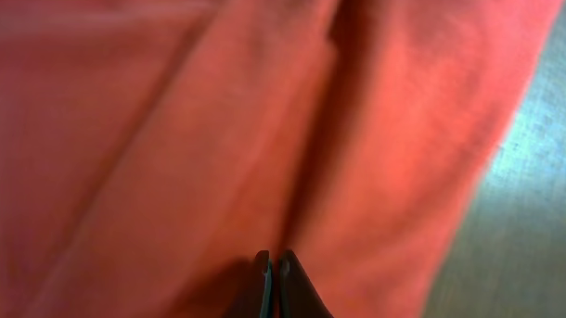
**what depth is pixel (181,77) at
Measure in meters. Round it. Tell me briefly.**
Pixel (181,77) is at a depth of 0.11m.

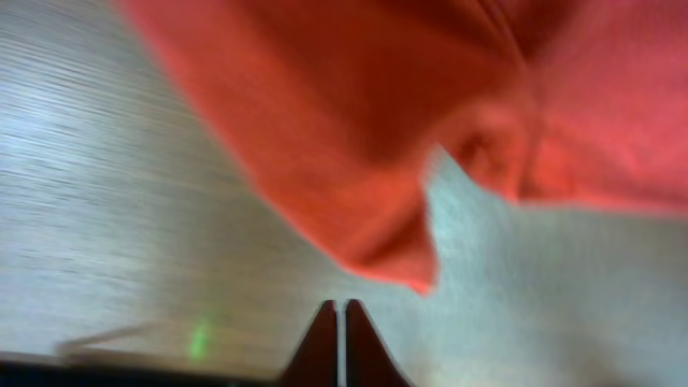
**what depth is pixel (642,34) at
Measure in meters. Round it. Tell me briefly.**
Pixel (642,34) is at a depth of 0.13m.

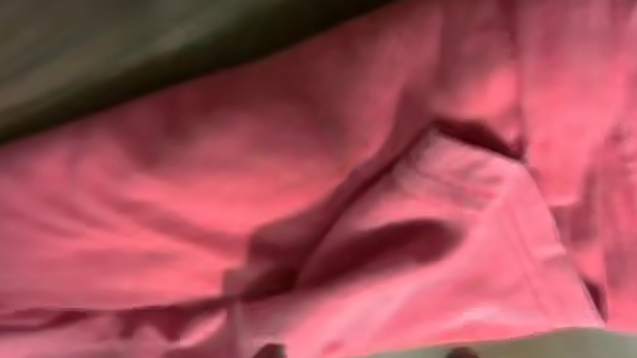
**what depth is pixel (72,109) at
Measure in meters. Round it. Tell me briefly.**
Pixel (72,109) is at a depth of 0.17m.

